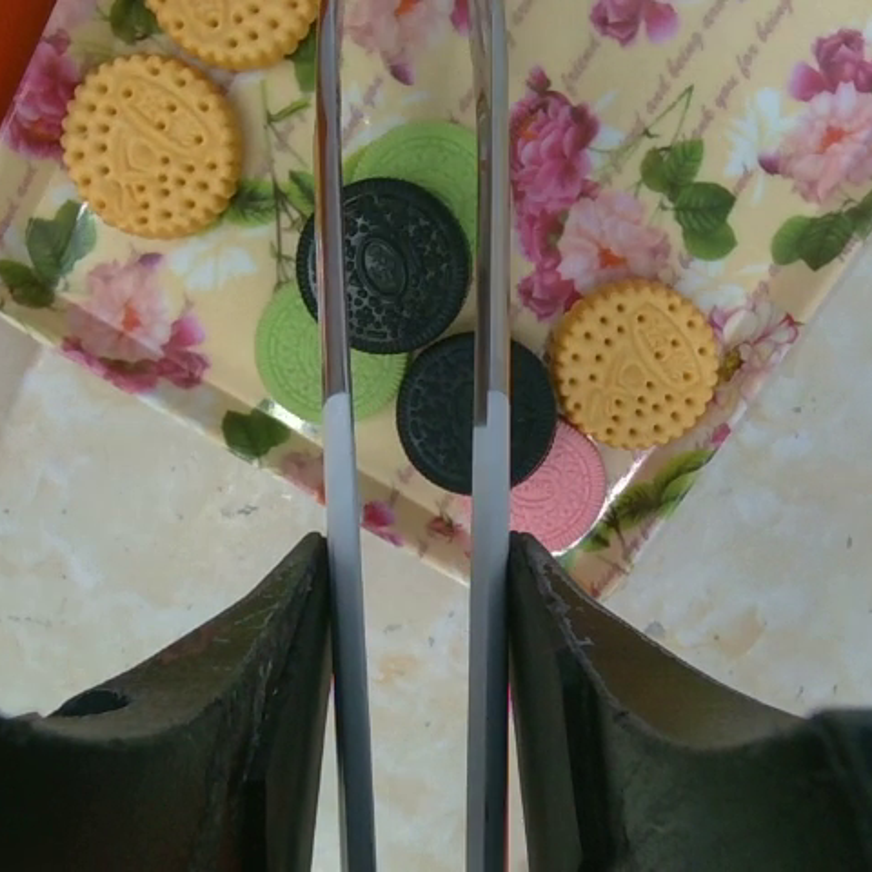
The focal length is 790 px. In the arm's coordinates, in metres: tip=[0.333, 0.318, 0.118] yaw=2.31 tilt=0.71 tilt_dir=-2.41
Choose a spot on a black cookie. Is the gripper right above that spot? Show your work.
Black cookie: at (404, 240)
Spot straight below the gripper: (427, 472)
Error right in the image ≈ -0.006 m
Error up in the image ≈ 0.063 m
Image right, in the arm's axes = (cos(yaw), sin(yaw)) = (cos(2.31), sin(2.31)) = (-0.674, 0.739)
Image up, in the arm's axes = (-sin(yaw), cos(yaw)) = (-0.739, -0.674)
Move = error right * image right + error up * image up = -0.006 * (-0.674, 0.739) + 0.063 * (-0.739, -0.674) = (-0.043, -0.047) m
Goal = tip + move = (0.333, 0.318) + (-0.043, -0.047) = (0.290, 0.271) m
Distance to move = sqrt((-0.043)^2 + (-0.047)^2) = 0.064 m
Lined up (within 0.02 m)? 0.064 >= 0.02, so no
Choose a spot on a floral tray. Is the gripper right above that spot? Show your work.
Floral tray: at (731, 118)
Spot straight below the gripper: (427, 472)
Error right in the image ≈ 0.085 m
Error up in the image ≈ 0.099 m
Image right, in the arm's axes = (cos(yaw), sin(yaw)) = (cos(2.31), sin(2.31)) = (-0.674, 0.739)
Image up, in the arm's axes = (-sin(yaw), cos(yaw)) = (-0.739, -0.674)
Move = error right * image right + error up * image up = 0.085 * (-0.674, 0.739) + 0.099 * (-0.739, -0.674) = (-0.130, -0.004) m
Goal = tip + move = (0.333, 0.318) + (-0.130, -0.004) = (0.203, 0.314) m
Distance to move = sqrt((-0.130)^2 + (-0.004)^2) = 0.130 m
Lined up (within 0.02 m)? 0.130 >= 0.02, so no
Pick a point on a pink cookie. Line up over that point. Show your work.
Pink cookie: at (560, 498)
Spot straight below the gripper: (427, 472)
Error right in the image ≈ 0.041 m
Error up in the image ≈ -0.010 m
Image right, in the arm's axes = (cos(yaw), sin(yaw)) = (cos(2.31), sin(2.31)) = (-0.674, 0.739)
Image up, in the arm's axes = (-sin(yaw), cos(yaw)) = (-0.739, -0.674)
Move = error right * image right + error up * image up = 0.041 * (-0.674, 0.739) + (-0.010) * (-0.739, -0.674) = (-0.020, 0.037) m
Goal = tip + move = (0.333, 0.318) + (-0.020, 0.037) = (0.313, 0.355) m
Distance to move = sqrt((-0.020)^2 + 0.037^2) = 0.042 m
Lined up before moving (within 0.02 m)? 0.042 >= 0.02, so no
